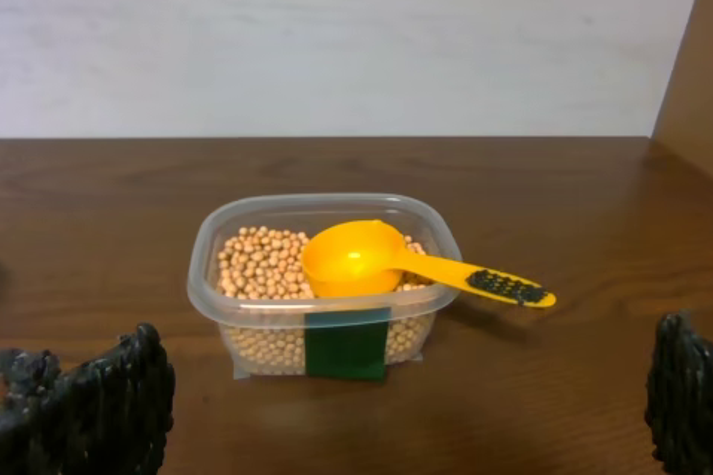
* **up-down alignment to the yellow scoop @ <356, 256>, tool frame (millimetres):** 82 down
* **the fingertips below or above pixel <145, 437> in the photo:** above
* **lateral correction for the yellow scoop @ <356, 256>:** left
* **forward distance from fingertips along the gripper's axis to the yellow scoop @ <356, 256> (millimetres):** 186
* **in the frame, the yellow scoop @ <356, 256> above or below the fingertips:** above
